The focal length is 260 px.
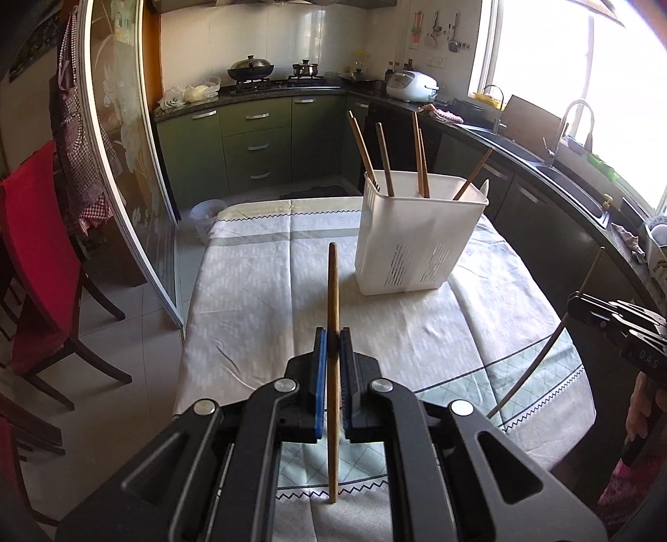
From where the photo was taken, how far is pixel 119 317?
1.007m

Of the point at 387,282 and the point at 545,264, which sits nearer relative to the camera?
the point at 387,282

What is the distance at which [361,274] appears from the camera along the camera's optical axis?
329 mm

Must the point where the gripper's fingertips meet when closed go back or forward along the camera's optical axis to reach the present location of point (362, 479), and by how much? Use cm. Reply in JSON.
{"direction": "forward", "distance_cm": 6.0}

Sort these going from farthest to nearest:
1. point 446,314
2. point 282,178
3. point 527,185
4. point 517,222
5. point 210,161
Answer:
1. point 282,178
2. point 210,161
3. point 517,222
4. point 527,185
5. point 446,314

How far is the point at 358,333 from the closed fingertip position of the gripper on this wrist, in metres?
0.186

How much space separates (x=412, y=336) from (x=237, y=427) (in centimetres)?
27.9

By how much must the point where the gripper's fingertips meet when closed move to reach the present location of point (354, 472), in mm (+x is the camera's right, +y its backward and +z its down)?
(23, -66, 161)

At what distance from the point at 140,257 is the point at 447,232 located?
91.4cm

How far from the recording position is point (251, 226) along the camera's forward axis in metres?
0.442

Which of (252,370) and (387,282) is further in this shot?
(387,282)

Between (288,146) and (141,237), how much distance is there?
1179mm

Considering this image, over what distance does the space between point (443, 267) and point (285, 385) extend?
30.2 cm

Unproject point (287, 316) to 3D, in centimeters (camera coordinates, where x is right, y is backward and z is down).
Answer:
(-5.6, -32.0, 5.4)

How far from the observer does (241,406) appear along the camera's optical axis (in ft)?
0.238

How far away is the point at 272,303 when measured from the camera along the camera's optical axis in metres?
0.331

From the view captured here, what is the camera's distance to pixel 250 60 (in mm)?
1183

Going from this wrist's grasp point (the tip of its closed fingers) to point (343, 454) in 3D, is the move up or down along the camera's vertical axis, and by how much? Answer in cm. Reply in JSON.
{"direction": "down", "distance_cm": 14.5}

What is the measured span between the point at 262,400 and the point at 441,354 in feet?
0.920

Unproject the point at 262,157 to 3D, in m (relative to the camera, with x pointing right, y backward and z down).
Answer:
(-0.470, -1.583, -0.787)

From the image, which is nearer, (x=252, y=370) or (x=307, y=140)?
(x=252, y=370)

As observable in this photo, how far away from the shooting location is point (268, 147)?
60.88 inches

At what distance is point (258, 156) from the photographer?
156.0cm

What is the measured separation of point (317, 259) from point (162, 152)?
148.8cm

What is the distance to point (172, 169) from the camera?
4.318 feet

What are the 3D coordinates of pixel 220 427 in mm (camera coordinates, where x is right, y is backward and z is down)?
(-34, -63, 47)

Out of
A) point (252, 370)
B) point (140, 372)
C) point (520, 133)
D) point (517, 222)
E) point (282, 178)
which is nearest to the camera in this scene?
point (252, 370)
